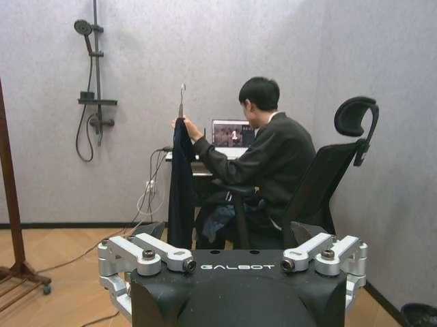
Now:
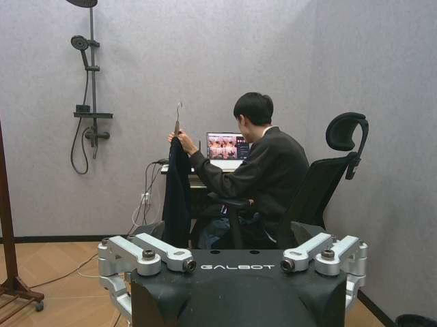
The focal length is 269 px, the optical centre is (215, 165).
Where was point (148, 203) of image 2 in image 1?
[153, 191]
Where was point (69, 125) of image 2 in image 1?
[74, 111]
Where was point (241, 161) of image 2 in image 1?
[246, 147]
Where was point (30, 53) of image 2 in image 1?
[33, 38]
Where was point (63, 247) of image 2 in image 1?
[69, 233]
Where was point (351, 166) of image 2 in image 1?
[359, 153]
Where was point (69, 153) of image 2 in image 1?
[74, 140]
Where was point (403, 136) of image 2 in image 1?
[414, 123]
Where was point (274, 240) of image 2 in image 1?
[279, 227]
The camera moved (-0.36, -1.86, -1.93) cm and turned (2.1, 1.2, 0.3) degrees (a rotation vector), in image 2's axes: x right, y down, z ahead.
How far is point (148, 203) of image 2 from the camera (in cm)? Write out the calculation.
In image 1: (153, 191)
Lens distortion: small
Corrected for the turn = (153, 191) rotated by (-2.1, -1.2, -0.3) degrees = (147, 201)
Parallax in y = 201 - 203 = -2 px, too small to triangulate
Depth by eye ≈ 234.0 cm
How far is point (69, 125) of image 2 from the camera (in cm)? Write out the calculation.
In image 1: (74, 111)
Lens distortion: small
Corrected for the turn = (74, 111) rotated by (-2.1, -1.2, -0.3) degrees = (67, 121)
Parallax in y = 121 - 125 = -4 px, too small to triangulate
Depth by eye ≈ 218.0 cm
